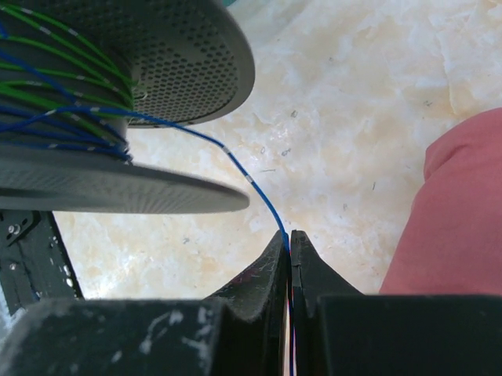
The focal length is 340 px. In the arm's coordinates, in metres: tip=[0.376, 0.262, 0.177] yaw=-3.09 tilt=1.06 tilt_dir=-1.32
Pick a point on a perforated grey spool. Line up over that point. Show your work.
Perforated grey spool: pixel (179, 37)
Where the gripper would land: (355, 240)
Offset right in the picture ≈ -0.030 m
Offset up in the picture ≈ 0.076 m
Picture right, in the arm's axes = (cos(yaw), sin(yaw)) = (cos(-3.09), sin(-3.09)) = (-0.999, -0.052)
Picture up, in the arm's axes = (-sin(yaw), cos(yaw)) = (0.052, -0.999)
Move = offset right × picture right + offset up × picture up = -0.030 × (-0.999, -0.052) + 0.076 × (0.052, -0.999) = (0.034, -0.074) m
New position = tip + move = (0.376, 0.262) + (0.034, -0.074) = (0.410, 0.188) m
Length of the move = √(0.034² + (-0.074)²) = 0.081 m
Lined up to begin with (within 0.02 m)? 0.081 ≥ 0.02, so no
